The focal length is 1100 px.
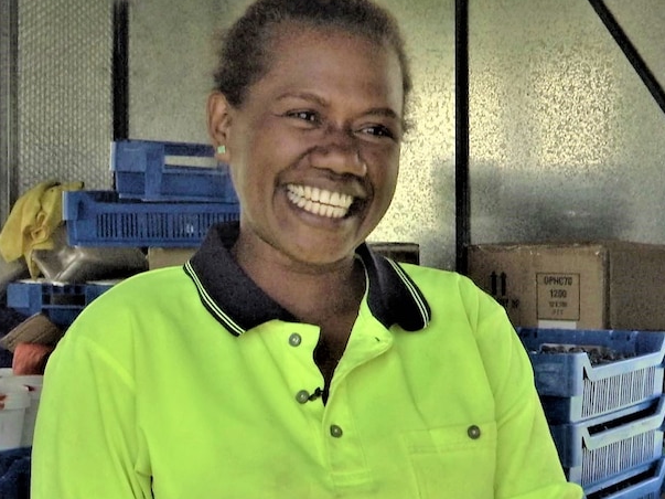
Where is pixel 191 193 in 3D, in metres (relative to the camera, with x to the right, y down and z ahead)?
(-0.42, -0.16, 3.27)

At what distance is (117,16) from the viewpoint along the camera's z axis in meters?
5.83

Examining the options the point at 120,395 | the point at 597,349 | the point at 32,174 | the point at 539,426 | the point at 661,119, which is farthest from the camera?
the point at 32,174

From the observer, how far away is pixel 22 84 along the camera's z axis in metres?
5.49

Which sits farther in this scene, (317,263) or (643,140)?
(643,140)

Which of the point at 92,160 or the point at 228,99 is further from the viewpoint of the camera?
the point at 92,160

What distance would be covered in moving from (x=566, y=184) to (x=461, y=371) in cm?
300

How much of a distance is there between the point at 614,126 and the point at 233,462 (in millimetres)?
3140

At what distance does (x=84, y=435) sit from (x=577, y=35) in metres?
3.40

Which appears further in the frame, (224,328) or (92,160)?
(92,160)

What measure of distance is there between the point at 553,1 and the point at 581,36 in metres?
0.21

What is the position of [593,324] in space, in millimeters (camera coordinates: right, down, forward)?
(785, 224, 3287)

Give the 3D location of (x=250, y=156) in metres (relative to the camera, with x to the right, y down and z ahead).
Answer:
(-0.10, -0.11, 1.31)

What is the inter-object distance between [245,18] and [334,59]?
0.14 meters

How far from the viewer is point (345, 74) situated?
1293 mm

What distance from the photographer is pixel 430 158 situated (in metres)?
4.69

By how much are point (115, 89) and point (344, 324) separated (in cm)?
473

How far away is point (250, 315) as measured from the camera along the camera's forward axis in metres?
1.27

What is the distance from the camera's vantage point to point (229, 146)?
136 cm

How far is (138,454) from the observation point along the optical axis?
1160 millimetres

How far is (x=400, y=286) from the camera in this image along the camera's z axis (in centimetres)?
139

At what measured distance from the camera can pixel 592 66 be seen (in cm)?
410

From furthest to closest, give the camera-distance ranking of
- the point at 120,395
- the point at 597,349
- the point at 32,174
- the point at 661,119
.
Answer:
the point at 32,174
the point at 661,119
the point at 597,349
the point at 120,395
